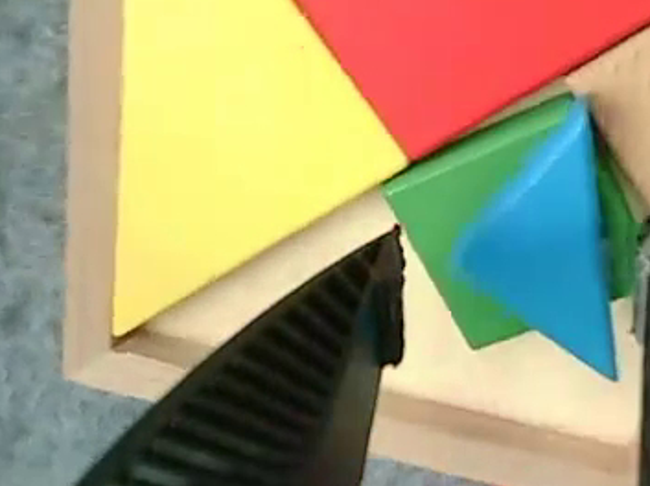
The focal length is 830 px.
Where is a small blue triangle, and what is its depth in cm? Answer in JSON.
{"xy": [531, 253], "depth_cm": 13.1}
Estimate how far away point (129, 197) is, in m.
0.145
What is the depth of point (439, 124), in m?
0.132
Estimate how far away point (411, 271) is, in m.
0.152
